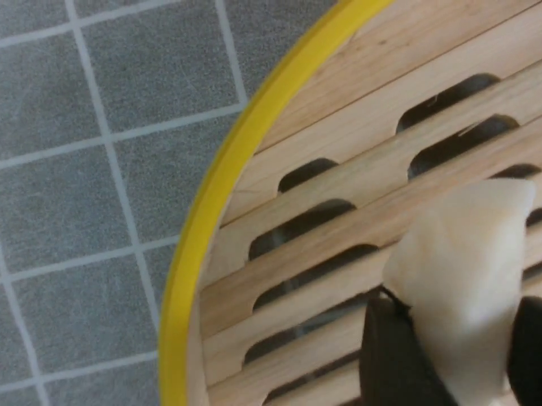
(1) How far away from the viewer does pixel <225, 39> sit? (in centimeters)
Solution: 17.5
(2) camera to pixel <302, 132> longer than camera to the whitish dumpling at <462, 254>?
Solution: yes
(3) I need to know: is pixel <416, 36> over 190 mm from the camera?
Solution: no
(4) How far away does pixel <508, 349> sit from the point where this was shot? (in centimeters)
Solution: 10.9
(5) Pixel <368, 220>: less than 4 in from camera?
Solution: no
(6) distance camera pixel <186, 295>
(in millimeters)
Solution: 116
